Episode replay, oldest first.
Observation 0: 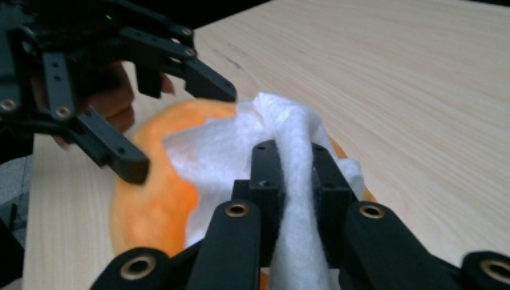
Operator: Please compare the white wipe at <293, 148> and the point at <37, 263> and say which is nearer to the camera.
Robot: The white wipe at <293, 148>
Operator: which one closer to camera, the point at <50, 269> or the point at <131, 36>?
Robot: The point at <131, 36>
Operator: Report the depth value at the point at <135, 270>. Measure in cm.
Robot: 5.6 cm
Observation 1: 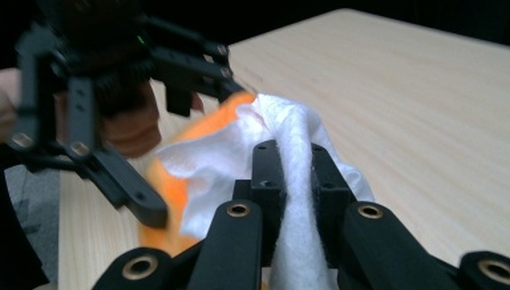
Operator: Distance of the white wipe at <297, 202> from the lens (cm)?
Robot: 8.0 cm
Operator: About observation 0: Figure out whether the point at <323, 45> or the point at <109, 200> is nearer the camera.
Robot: The point at <109, 200>
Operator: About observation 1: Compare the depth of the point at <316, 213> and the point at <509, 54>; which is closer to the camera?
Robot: The point at <316, 213>
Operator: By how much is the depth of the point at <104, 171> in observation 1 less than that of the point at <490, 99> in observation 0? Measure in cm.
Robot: 13.1 cm
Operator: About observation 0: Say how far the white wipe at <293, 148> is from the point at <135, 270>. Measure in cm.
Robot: 5.8 cm
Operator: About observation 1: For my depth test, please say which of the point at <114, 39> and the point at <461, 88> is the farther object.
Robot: The point at <461, 88>
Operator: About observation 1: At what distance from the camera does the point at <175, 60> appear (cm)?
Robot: 17.7 cm
